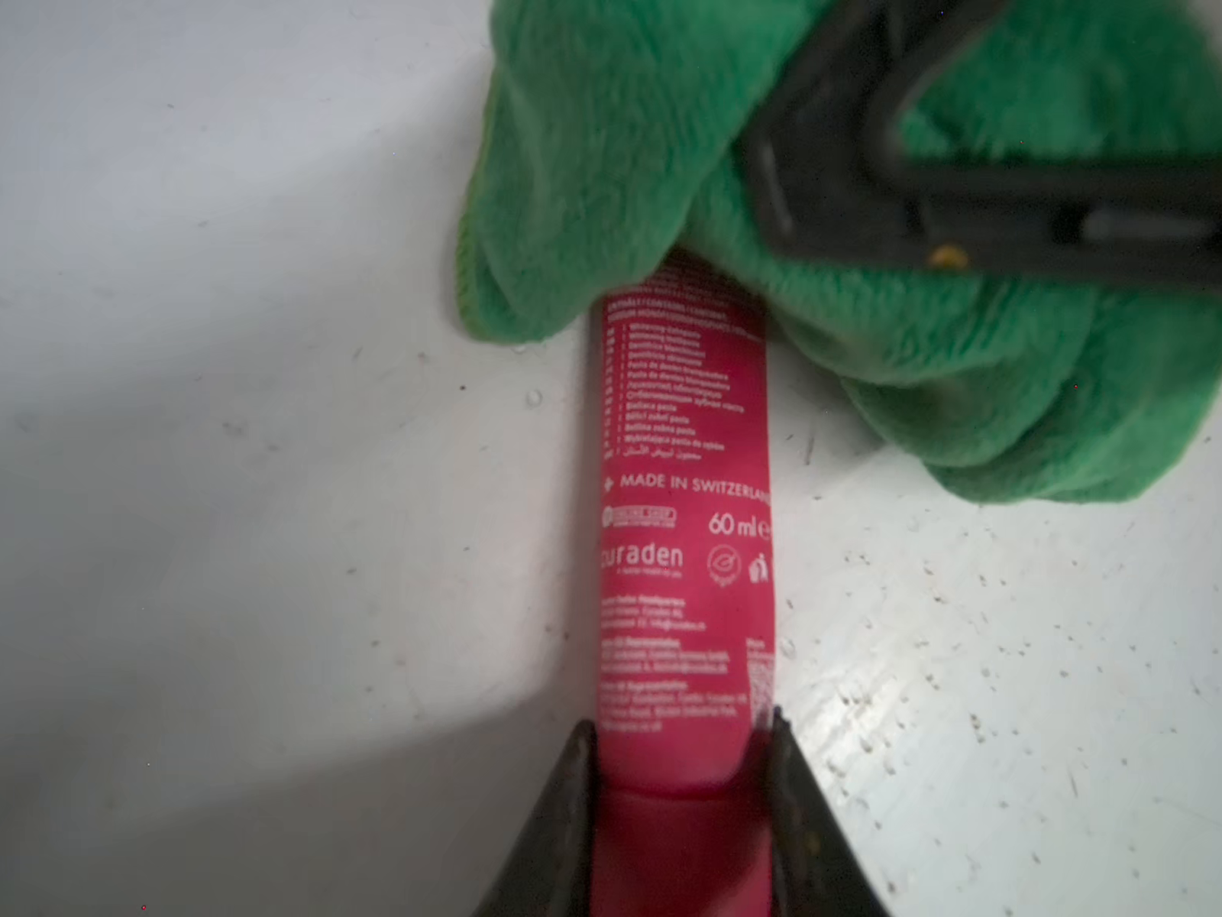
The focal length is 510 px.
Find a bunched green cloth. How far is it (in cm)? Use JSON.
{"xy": [974, 358], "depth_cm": 6.2}
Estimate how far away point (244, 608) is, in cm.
9.0
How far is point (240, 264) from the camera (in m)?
0.10
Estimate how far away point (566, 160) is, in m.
0.06
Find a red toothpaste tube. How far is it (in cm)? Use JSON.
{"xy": [682, 476], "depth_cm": 9.3}
